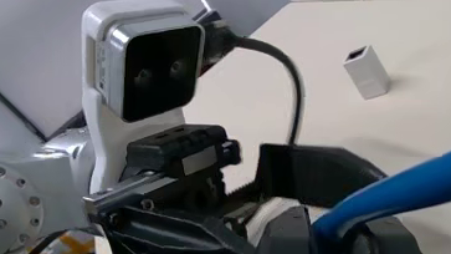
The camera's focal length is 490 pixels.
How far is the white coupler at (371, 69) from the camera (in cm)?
33.1
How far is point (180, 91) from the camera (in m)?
0.212
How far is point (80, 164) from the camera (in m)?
0.258
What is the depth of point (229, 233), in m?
0.166
